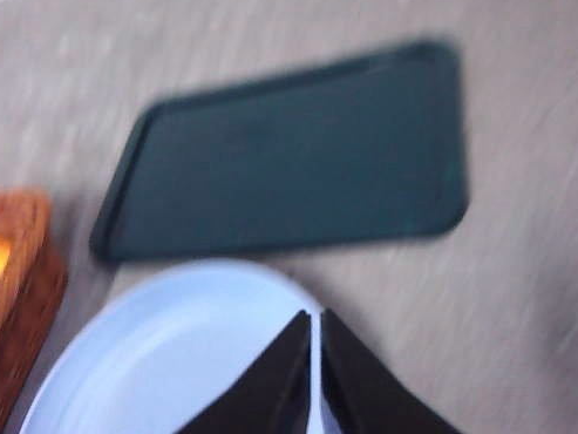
Prompt: Which of point 66,49 or point 216,141 is the shorter distance from the camera?
Response: point 216,141

Prompt: Give me the depth of point 501,375.
Response: approx. 23.6 centimeters

Prompt: So how far is point 352,180 from point 192,221?
Response: approx. 11.5 centimeters

Prompt: distance from camera to point 297,187?
Response: approx. 33.8 centimeters

Prompt: Estimate the camera's range to point 224,142.
Response: approx. 39.0 centimeters

Prompt: From where this photo was taken, how far away is point 352,180?
Response: approx. 32.2 centimeters

Prompt: I need the actual distance from point 501,375 to point 224,142, not the on-screen one.
Response: approx. 24.4 centimeters

Prompt: Checking: how far is point 192,221 from my camera right now?
Response: approx. 36.4 centimeters

